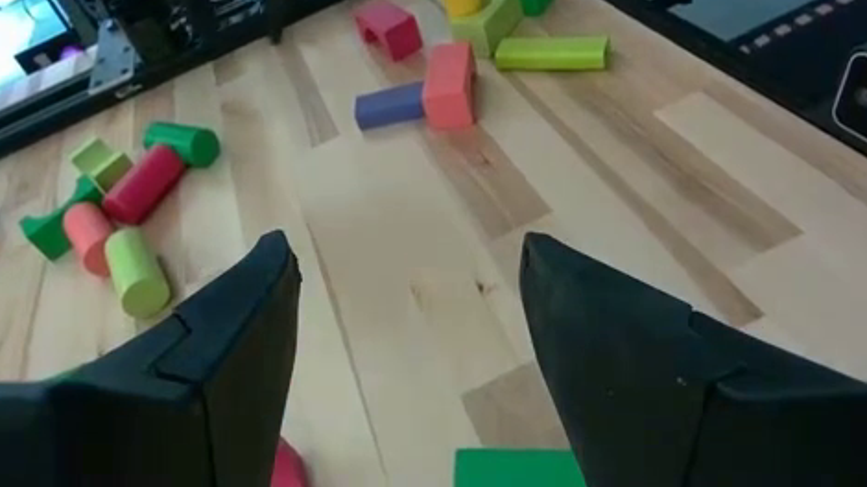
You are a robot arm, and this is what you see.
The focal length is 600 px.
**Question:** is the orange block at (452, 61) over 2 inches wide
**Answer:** no

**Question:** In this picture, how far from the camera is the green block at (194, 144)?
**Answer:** approximately 18.1 inches

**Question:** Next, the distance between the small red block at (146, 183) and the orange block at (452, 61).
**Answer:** approximately 9.5 inches

